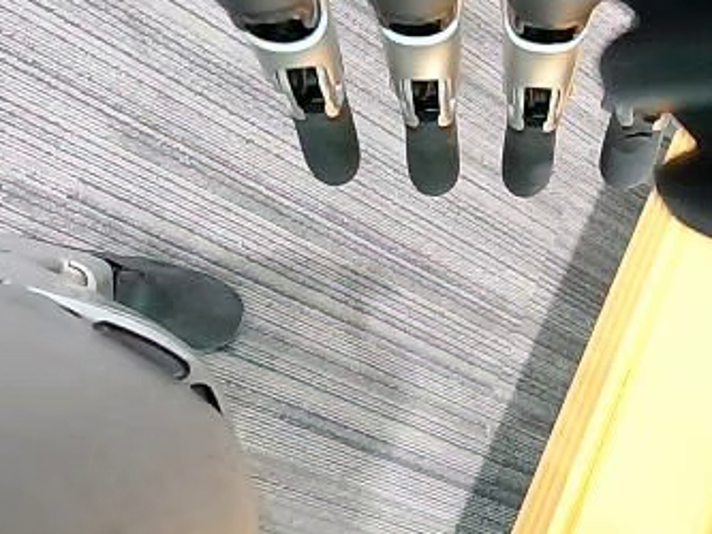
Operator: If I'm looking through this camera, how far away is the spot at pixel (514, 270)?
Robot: 64.1 cm.
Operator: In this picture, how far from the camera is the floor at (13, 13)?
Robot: 56.0 cm.
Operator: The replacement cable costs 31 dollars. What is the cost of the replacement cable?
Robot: 31 dollars
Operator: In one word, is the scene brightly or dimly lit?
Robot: Brightly
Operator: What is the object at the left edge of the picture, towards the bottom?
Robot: It is part of a robotic hand, with a dark-tipped digit extending from it.
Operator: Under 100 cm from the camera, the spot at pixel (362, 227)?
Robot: Yes.
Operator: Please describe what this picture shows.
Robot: The picture shows the dark-tipped fingers of a robotic hand above a grey striped carpet, with a yellowish surface at the lower right.
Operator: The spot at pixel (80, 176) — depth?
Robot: 56.3 cm.
